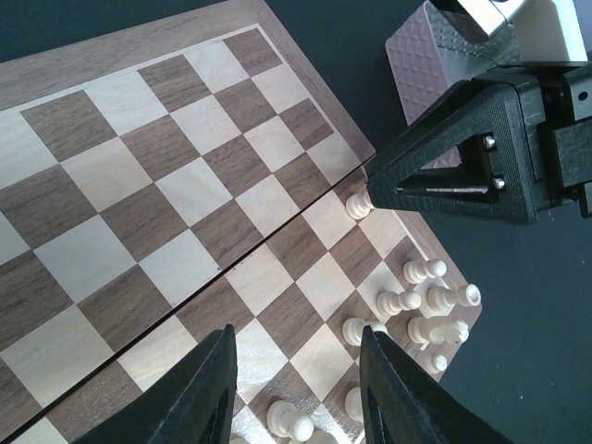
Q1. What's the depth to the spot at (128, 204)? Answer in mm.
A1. roughly 178 mm

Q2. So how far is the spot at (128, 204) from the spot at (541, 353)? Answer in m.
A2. roughly 0.362 m

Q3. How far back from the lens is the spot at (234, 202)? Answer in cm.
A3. roughly 20.4 cm

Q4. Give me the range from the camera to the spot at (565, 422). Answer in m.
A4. roughly 0.316 m

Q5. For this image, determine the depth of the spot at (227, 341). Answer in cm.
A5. roughly 8.4 cm

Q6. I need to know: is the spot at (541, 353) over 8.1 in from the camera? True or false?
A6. true

